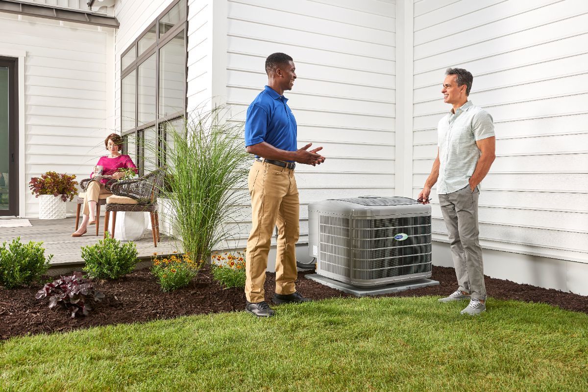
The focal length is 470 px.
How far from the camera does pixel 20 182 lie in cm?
711

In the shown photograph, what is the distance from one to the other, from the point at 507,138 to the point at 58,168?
21.4 feet

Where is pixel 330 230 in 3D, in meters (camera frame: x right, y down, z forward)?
(0.30, 0.28, 3.85)

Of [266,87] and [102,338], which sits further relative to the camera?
[266,87]

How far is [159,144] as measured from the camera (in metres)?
5.34

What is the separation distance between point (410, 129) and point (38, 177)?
18.7ft

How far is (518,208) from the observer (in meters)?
3.90

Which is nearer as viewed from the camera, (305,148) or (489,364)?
(489,364)

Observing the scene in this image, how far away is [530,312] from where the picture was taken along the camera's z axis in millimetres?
2961

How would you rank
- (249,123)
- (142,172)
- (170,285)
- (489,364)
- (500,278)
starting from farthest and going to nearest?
(142,172)
(500,278)
(170,285)
(249,123)
(489,364)

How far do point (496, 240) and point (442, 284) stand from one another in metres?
0.65

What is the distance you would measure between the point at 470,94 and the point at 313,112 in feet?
4.79

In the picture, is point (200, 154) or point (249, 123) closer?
point (249, 123)

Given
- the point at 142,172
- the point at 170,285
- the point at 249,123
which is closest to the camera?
the point at 249,123

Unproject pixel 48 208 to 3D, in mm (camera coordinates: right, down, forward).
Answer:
(-3699, 184, 7020)

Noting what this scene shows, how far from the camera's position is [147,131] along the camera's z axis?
6039 mm

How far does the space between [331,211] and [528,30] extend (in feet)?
7.09

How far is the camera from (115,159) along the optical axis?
5.57 metres

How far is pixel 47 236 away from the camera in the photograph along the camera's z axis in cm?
506

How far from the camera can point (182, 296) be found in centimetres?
324

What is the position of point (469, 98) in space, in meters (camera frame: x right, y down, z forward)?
(1.61, -0.90, 4.28)

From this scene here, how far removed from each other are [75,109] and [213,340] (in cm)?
635

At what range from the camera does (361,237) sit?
3555 millimetres
